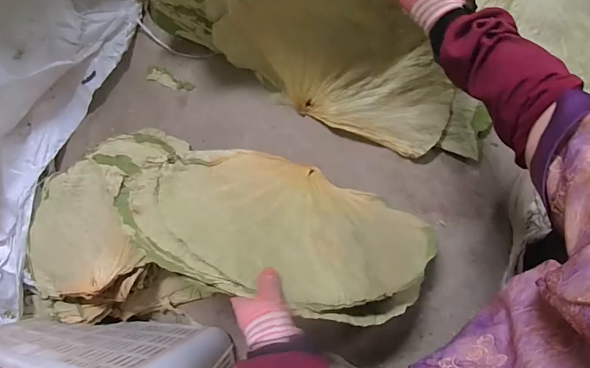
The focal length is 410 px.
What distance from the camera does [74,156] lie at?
813 millimetres

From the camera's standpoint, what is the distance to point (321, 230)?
1.913ft

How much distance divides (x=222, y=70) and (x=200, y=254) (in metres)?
0.367

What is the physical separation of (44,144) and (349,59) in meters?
0.696

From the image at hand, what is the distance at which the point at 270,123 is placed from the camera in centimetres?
72.8

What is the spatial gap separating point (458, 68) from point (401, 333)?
18.80 inches

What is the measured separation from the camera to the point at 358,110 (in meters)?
0.675

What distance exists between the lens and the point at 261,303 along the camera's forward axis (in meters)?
0.464

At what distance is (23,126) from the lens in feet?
2.625

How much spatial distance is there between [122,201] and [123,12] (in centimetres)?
43.5

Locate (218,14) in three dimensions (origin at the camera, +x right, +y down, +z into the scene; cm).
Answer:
(-12.2, -26.7, 60.5)

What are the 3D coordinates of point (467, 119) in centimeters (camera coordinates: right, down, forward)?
(28.1, -9.6, 62.2)

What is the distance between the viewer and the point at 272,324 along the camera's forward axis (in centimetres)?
44.4

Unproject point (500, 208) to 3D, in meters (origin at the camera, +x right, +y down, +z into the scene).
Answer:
(0.342, 0.054, 0.626)

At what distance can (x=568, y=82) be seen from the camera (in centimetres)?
30.5

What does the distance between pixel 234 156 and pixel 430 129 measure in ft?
1.056

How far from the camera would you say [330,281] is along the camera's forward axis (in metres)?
0.514

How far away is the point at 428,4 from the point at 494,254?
0.436 metres
